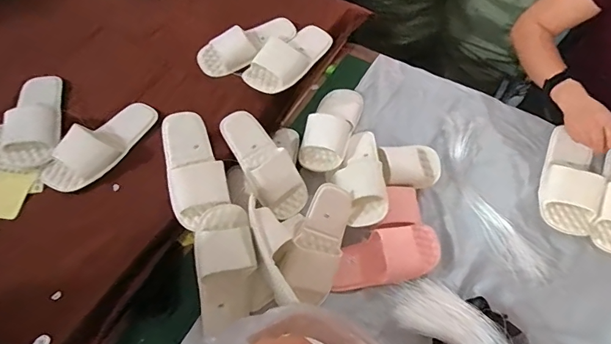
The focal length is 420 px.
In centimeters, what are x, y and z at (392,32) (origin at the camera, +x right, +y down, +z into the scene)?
(41.5, -66.7, 200.6)

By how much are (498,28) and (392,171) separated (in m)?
1.077

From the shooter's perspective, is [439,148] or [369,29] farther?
[369,29]

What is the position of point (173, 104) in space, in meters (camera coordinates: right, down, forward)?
(-0.282, -0.143, 0.905)

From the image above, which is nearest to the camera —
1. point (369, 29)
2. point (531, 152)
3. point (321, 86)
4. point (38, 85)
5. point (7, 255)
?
point (7, 255)

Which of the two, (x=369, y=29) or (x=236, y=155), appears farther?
(x=369, y=29)

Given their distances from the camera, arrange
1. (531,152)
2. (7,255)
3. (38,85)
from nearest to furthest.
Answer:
(7,255) < (38,85) < (531,152)

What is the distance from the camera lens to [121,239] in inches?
28.75

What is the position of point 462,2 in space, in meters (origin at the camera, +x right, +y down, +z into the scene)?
(0.615, -0.662, 1.635)

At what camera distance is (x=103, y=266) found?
27.85 inches

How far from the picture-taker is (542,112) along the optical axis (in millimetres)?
1094

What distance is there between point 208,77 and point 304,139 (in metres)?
0.251

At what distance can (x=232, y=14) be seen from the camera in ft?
3.577

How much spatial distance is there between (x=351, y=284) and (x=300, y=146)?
0.314 m

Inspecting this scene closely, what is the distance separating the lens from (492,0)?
1.549m

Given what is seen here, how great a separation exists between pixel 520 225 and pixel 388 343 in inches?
14.52

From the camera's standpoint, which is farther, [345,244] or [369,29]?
[369,29]

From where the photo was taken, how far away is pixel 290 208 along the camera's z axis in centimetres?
84.1

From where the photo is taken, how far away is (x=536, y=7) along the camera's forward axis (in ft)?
3.003

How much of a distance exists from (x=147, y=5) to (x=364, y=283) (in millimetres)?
880

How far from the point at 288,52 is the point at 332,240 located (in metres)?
0.429

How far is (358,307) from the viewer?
76.3 cm

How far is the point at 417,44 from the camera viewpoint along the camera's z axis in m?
2.027
